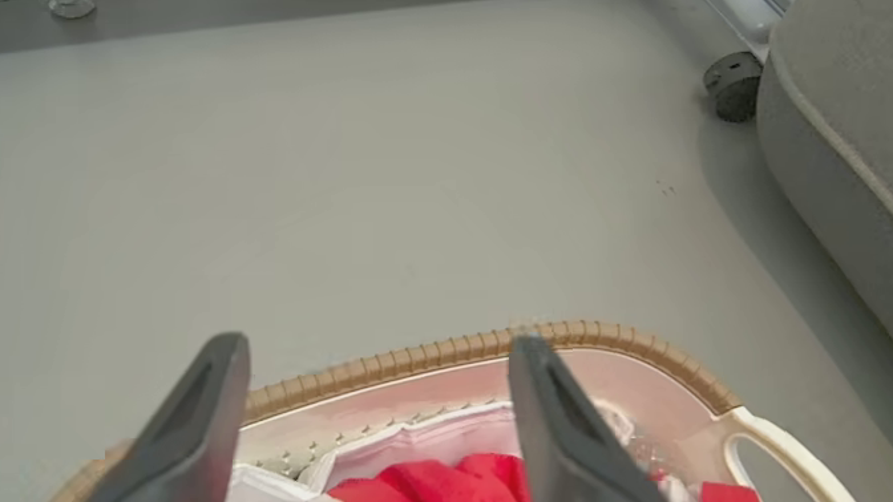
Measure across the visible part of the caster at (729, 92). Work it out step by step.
Physical span ≈ 5.9 cm
Edges: (725, 120), (736, 52)
Apparent span = sqrt((736 - 725)^2 + (120 - 52)^2) = 69 px
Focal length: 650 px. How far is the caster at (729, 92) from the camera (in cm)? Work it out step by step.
Distance from the camera = focal length * physical span / apparent span = 650 * 5.9 / 69 = 55.6 cm
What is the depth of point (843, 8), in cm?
40.2
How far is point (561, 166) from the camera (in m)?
0.536
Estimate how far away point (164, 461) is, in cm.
8.1
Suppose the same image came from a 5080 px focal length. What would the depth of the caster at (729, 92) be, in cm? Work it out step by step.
Distance from the camera = focal length * physical span / apparent span = 5080 * 5.9 / 69 = 434.4 cm
